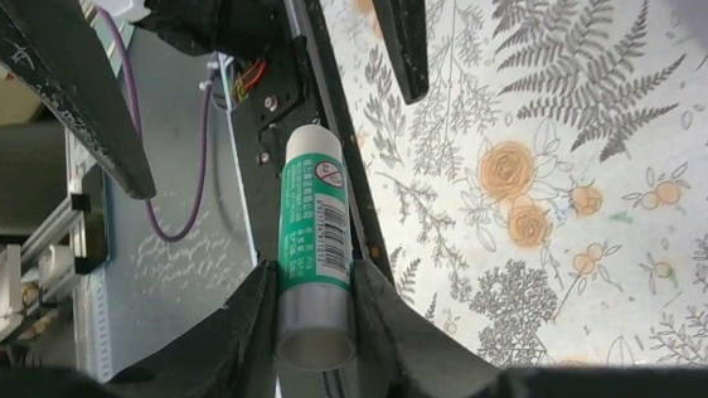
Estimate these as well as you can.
Jaw opening for the glue stick?
Answer: 1.8 centimetres.
Looking at this photo, what's the depth of the glue stick?
Options: 11.8 centimetres | 4.0 centimetres | 2.3 centimetres | 6.9 centimetres
Answer: 11.8 centimetres
